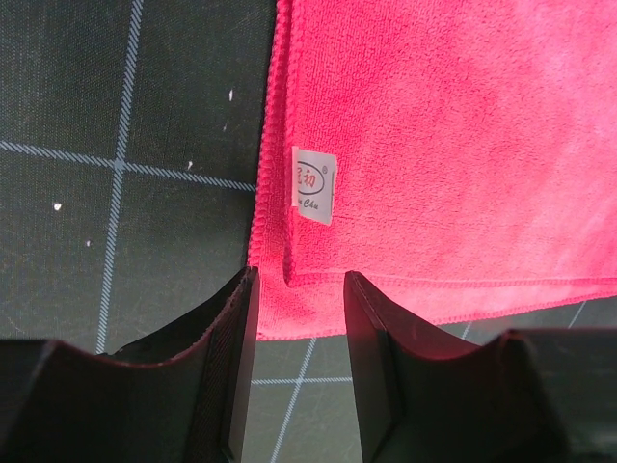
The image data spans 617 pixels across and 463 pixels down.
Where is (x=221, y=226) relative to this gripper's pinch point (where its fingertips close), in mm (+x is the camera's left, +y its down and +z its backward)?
(35, -21, -16)

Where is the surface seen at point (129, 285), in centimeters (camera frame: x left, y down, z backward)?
(7.8, 2.3, -16.2)

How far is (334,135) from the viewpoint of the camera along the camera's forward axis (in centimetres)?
15.9

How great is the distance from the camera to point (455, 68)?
0.17 meters

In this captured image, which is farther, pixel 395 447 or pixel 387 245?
pixel 387 245

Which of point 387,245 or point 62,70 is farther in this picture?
point 387,245

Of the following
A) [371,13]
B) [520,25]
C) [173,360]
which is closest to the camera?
[173,360]

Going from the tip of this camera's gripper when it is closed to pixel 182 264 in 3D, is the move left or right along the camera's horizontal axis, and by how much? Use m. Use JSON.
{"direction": "left", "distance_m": 0.052}

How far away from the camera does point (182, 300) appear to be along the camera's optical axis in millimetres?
173

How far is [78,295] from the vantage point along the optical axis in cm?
15.7

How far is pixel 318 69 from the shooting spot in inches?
5.75

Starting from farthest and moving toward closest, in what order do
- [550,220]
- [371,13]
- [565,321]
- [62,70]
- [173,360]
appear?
[565,321]
[550,220]
[371,13]
[62,70]
[173,360]

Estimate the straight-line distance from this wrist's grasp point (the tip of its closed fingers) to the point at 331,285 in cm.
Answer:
4.9

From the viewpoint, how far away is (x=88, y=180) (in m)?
0.14

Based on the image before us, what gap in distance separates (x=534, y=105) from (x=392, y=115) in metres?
0.08

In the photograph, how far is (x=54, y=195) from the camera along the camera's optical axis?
13.9cm

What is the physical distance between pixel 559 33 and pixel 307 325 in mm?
187

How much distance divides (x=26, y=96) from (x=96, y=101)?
0.82 inches

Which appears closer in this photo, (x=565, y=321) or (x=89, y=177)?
(x=89, y=177)

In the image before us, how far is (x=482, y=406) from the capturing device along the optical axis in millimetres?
42

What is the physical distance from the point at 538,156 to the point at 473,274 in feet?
0.24

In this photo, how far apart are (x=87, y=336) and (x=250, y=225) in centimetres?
8.7

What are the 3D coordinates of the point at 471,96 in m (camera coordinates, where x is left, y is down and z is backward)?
(-0.077, -0.064, -0.177)

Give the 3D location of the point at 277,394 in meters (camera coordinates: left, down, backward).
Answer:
(0.019, 0.092, -0.217)

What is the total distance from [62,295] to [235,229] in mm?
76

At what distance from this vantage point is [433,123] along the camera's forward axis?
177 millimetres

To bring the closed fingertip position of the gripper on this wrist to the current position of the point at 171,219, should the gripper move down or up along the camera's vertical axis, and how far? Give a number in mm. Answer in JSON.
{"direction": "up", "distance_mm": 24}
